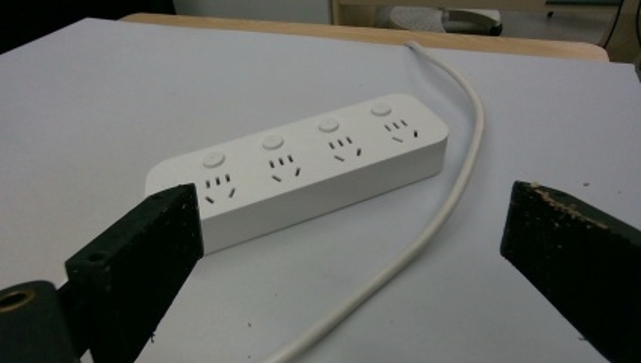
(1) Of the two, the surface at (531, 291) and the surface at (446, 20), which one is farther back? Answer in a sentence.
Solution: For the surface at (531, 291) versus the surface at (446, 20), the deeper object is the surface at (446, 20).
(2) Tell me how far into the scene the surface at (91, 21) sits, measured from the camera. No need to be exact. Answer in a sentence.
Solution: The distance between the lens and the surface at (91, 21) is 642 millimeters.
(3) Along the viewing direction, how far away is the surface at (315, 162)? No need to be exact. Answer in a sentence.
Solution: The estimated depth of the surface at (315, 162) from the camera is 214 millimeters.
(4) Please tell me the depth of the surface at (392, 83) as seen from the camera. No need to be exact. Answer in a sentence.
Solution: The surface at (392, 83) lies at roughly 341 millimeters from the camera.
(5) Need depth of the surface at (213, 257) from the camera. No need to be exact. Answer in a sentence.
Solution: The distance between the camera and the surface at (213, 257) comes out to 205 millimeters.
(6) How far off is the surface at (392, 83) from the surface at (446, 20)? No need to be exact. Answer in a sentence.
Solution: In the real scene, the surface at (446, 20) and the surface at (392, 83) are separated by 1913 millimeters, point to point.
